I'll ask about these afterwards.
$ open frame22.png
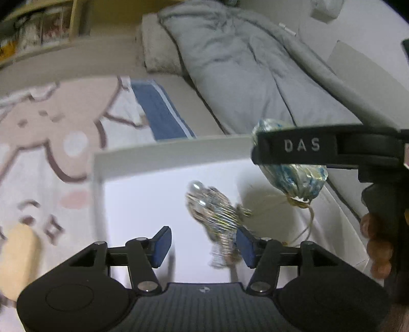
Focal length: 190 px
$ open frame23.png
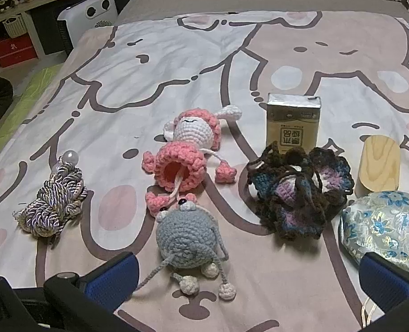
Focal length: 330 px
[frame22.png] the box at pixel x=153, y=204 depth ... 22.8 cm
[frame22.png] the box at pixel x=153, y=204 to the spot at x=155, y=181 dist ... 3.7 cm
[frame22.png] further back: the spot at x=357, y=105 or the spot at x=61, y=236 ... the spot at x=357, y=105
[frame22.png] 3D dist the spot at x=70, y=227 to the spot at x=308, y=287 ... 23.0 cm
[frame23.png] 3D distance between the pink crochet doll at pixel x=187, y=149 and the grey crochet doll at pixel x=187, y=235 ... 10.0 cm
